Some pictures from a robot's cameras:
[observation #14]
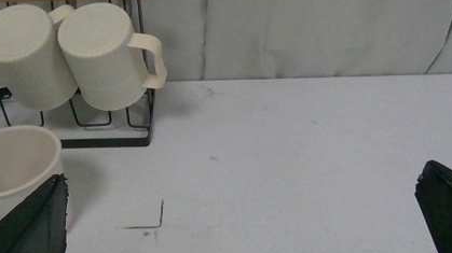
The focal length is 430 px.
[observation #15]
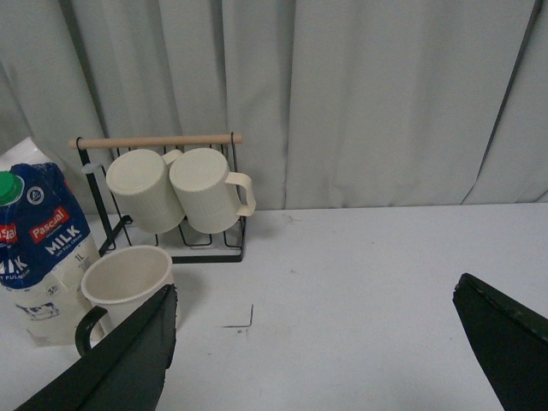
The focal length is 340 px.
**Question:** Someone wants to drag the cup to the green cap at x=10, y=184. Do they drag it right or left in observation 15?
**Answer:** Left.

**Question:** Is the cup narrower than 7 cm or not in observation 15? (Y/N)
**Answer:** N.

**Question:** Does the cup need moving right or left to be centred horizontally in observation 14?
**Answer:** Right.

